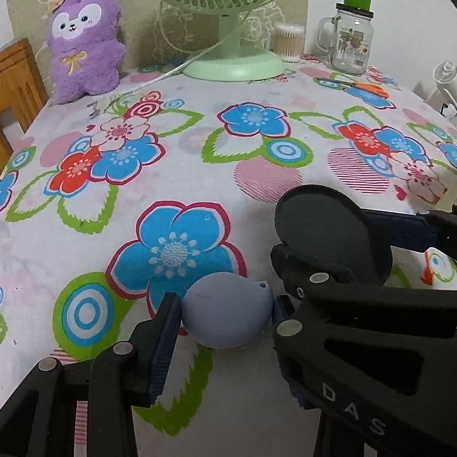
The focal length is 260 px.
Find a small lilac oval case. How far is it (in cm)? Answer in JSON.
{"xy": [227, 310], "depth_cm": 11.1}
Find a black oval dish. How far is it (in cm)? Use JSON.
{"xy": [318, 222], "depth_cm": 13.7}
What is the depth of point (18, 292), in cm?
14.1
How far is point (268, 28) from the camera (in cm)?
40.8
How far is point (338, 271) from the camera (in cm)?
8.8
